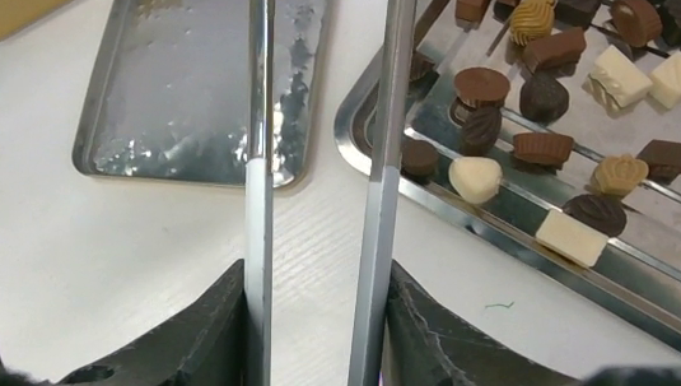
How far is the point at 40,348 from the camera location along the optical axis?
0.378 m

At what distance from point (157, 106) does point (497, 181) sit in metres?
0.257

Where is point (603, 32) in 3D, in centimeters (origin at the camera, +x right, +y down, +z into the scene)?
(17.8, -10.8, 38.0)

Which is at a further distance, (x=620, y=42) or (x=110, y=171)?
(x=110, y=171)

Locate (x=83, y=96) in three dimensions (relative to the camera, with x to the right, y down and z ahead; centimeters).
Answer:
(-21.0, -7.9, 44.2)

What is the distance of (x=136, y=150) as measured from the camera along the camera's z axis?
41.1cm

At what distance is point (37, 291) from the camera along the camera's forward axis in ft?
1.288

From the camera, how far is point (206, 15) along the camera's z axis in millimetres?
441

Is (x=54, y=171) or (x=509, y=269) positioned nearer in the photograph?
(x=509, y=269)

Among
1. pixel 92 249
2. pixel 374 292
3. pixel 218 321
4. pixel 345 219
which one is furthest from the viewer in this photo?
pixel 92 249

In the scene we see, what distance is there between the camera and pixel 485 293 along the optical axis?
341mm

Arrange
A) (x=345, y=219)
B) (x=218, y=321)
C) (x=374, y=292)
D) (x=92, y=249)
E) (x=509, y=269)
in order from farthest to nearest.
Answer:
(x=92, y=249) > (x=345, y=219) > (x=509, y=269) > (x=374, y=292) > (x=218, y=321)

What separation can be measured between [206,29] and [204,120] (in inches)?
3.14

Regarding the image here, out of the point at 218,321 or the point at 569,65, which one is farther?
the point at 569,65

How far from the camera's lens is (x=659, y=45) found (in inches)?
14.56

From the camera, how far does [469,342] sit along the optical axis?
89 millimetres

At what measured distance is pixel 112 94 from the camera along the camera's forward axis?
1.417ft

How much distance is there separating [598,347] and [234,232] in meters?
0.240

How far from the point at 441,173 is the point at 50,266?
0.954ft

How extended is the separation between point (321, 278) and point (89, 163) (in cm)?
20.4

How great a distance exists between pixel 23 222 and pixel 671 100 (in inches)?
18.18

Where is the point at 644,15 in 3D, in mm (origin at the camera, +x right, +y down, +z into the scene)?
(193, -112, 357)

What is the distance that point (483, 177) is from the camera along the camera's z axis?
347 mm
